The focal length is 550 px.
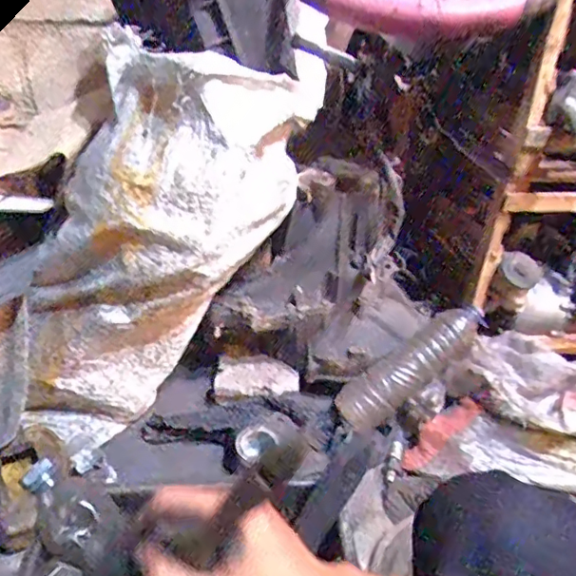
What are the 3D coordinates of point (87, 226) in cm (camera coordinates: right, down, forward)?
(-27.5, -8.4, 75.1)

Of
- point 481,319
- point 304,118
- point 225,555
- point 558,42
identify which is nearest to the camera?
point 225,555

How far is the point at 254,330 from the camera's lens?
3.244 ft

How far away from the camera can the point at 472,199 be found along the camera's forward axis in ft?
2.967

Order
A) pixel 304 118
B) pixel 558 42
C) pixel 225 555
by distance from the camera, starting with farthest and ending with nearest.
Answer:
pixel 304 118, pixel 558 42, pixel 225 555

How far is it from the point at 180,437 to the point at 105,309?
0.330 m

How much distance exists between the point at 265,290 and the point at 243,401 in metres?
0.222

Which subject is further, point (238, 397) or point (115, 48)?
point (238, 397)

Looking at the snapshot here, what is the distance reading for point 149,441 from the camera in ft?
3.315

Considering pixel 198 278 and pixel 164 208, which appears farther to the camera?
pixel 198 278

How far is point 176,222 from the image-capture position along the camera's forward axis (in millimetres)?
721

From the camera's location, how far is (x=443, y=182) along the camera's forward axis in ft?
2.984

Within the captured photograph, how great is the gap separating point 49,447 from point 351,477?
0.506 metres

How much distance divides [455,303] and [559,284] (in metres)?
0.196

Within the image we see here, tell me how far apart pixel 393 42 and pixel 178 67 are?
0.276 metres

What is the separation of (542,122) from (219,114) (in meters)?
0.462

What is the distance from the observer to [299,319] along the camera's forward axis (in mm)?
987

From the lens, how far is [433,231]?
1.022 metres

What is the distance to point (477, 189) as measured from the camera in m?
0.886

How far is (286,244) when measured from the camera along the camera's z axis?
957 mm

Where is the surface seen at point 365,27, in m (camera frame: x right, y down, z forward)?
(0.105, -0.354, 0.740)

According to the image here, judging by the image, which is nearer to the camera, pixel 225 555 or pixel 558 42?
pixel 225 555

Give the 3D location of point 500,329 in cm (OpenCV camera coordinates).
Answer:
(40.0, 7.8, 102.7)
